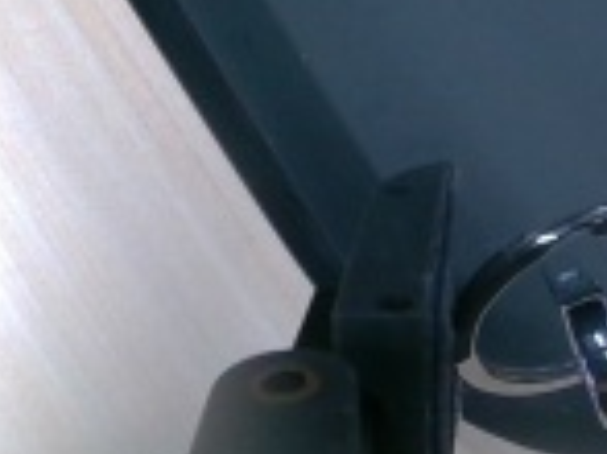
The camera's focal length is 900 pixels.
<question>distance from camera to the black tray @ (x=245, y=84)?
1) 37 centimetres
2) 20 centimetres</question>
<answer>2)</answer>
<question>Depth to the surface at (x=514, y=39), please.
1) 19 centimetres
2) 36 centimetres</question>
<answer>1)</answer>
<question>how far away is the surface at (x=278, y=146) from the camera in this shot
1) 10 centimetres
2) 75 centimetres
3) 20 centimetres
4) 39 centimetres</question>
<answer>3)</answer>
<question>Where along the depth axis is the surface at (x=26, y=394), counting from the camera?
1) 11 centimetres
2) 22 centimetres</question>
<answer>2)</answer>
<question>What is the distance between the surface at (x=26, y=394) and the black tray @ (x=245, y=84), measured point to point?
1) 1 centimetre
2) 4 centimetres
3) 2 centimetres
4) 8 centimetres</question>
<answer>4)</answer>
